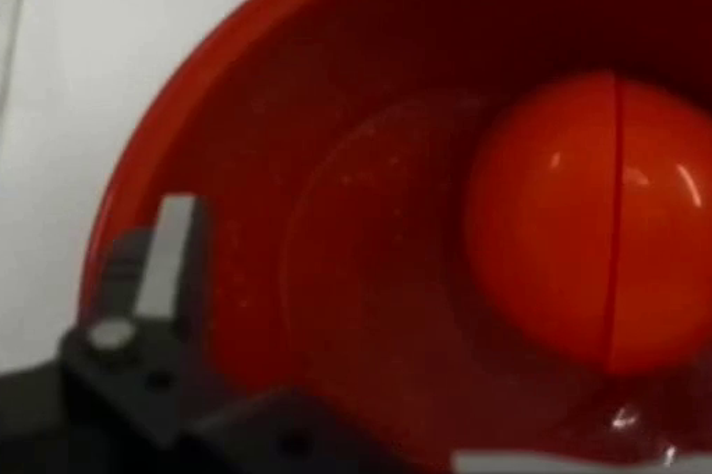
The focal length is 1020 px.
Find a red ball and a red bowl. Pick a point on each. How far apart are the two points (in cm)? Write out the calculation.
Red ball: at (616, 223), depth ~ 19.0 cm
Red bowl: at (319, 115), depth ~ 22.0 cm
Gap across the image ~ 5.8 cm
Depth gap = 22.0 - 19.0 = 3.0 cm
Straight-line distance = sqrt(gap across the image**2 + depth gap**2) = sqrt(5.8**2 + 3.0**2) = 6.5 cm
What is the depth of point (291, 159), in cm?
22.4
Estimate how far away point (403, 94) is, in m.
0.227
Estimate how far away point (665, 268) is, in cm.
18.9
